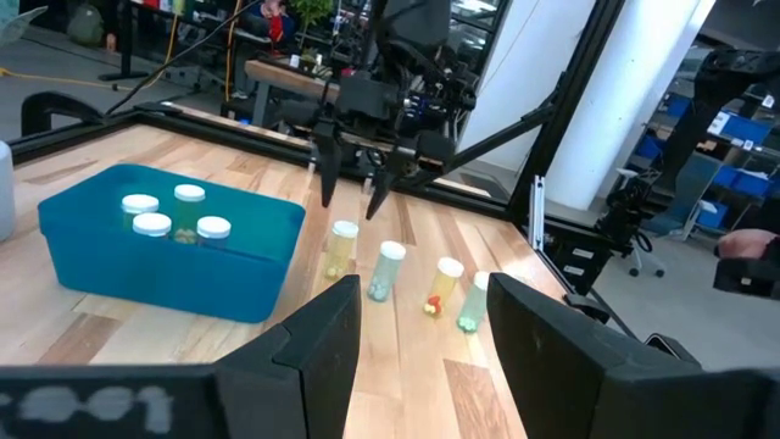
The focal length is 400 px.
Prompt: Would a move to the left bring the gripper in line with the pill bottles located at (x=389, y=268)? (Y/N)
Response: Y.

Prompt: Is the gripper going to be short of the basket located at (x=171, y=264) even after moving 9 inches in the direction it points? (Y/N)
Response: N.

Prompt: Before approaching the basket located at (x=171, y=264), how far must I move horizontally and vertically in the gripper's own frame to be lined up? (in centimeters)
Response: Move 18.1 centimeters left and 7.7 centimeters down.

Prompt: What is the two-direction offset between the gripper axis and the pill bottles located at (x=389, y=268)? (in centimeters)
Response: Move 1.5 centimeters left and 12.8 centimeters down.

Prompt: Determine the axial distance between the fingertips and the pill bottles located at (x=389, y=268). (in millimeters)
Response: About 271 millimeters.

